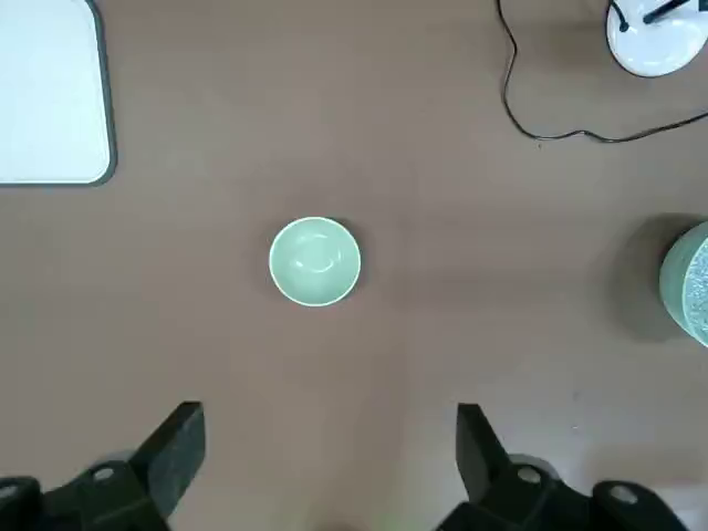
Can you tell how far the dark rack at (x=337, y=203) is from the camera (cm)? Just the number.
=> not in frame
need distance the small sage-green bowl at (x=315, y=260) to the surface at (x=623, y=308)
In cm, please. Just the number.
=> 47.4
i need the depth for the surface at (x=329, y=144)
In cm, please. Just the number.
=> 58.9
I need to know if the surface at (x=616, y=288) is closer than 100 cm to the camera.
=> yes
